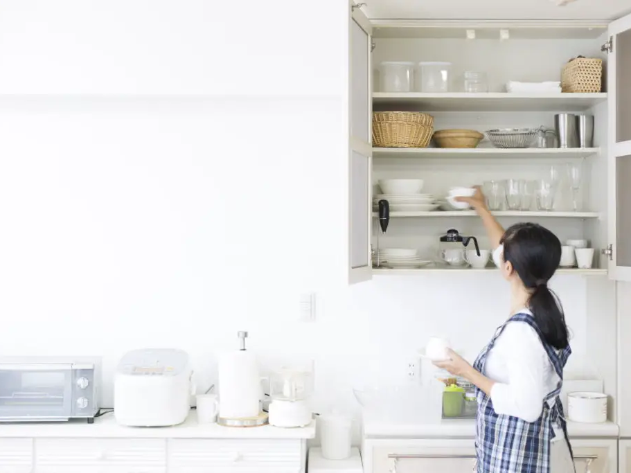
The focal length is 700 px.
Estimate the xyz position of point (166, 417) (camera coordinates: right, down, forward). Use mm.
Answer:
(-582, 709, 2740)

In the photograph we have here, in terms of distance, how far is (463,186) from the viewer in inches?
119

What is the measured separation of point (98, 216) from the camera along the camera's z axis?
10.2ft

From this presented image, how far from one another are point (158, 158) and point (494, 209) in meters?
1.47

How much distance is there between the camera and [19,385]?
2.82m

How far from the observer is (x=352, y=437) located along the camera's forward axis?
3.06 metres

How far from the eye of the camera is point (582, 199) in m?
2.97

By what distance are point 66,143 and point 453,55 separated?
5.72 feet

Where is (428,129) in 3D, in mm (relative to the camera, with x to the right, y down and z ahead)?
(458, -432, 2828)

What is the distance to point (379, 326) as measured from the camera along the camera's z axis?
3077 millimetres

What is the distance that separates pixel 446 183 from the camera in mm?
3022

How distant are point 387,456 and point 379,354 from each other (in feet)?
1.74

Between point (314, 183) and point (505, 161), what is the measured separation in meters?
0.83

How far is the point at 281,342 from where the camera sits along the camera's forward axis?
10.1 feet

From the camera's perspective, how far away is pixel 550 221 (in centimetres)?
299

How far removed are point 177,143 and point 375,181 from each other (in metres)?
0.89

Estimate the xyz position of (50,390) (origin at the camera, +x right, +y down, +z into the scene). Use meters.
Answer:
(-1.06, 0.62, 2.82)

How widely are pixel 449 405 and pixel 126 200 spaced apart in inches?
64.5
